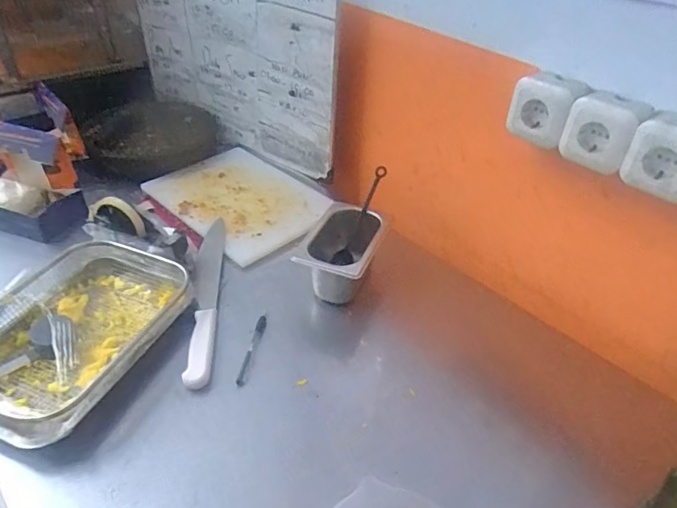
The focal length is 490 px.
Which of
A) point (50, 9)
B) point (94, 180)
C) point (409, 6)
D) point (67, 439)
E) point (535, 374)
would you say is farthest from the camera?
point (50, 9)

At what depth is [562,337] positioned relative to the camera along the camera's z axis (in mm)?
759

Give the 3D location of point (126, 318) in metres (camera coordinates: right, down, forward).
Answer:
(-0.316, 0.095, 0.725)

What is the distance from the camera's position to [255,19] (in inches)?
38.02

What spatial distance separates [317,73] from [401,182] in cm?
26.9

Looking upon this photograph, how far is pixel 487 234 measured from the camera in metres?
0.892

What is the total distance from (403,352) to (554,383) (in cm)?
21.6

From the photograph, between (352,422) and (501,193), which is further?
(501,193)

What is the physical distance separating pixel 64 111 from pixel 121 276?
0.439 m

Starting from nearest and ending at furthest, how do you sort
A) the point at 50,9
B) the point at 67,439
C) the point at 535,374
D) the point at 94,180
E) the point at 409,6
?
the point at 67,439
the point at 535,374
the point at 409,6
the point at 94,180
the point at 50,9

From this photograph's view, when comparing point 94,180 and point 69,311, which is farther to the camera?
point 94,180

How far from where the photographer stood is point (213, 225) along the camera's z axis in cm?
90.8

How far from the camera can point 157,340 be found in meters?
0.680

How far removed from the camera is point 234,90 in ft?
3.621

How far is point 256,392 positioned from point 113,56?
39.46 inches

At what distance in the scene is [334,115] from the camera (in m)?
0.977

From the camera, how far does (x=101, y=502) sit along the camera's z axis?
536mm

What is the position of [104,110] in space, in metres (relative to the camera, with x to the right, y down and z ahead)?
(-0.550, -0.338, 1.144)

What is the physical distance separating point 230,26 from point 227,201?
375 mm

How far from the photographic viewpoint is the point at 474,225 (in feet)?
2.969

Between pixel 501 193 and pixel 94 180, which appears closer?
pixel 501 193

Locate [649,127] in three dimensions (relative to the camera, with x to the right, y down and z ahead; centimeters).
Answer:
(35.6, -14.6, 55.9)

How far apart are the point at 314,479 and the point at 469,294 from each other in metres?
0.369
